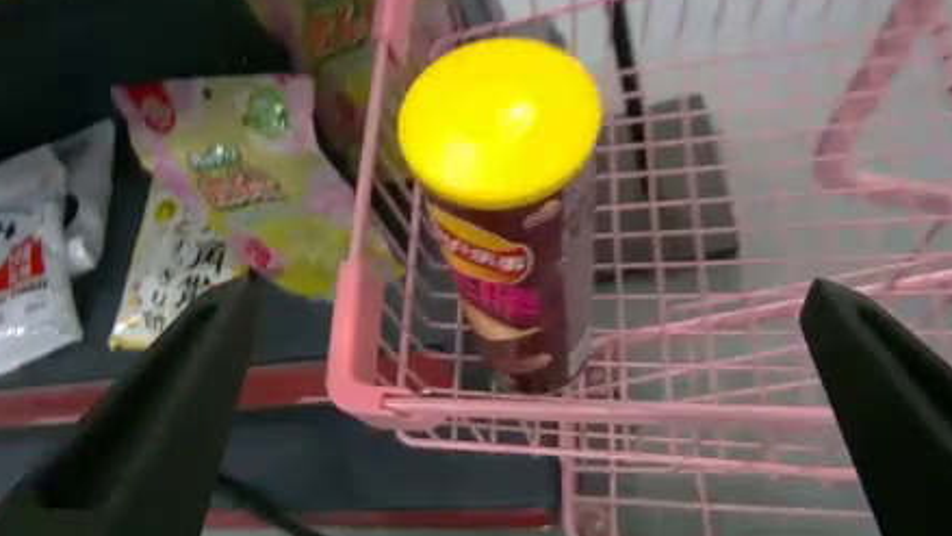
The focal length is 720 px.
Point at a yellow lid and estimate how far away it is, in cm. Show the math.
Position in the image: (502, 105)
Edges: (400, 124), (599, 124)
Size in the image = 599 - 400 = 199 px
Actual size ≈ 7.0 cm
Distance = focal length · actual size / size in the image = 720 · 7.0 / 199 = 25.3 cm
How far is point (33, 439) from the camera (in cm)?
119.6
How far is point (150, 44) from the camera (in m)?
0.676
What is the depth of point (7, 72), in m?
0.724
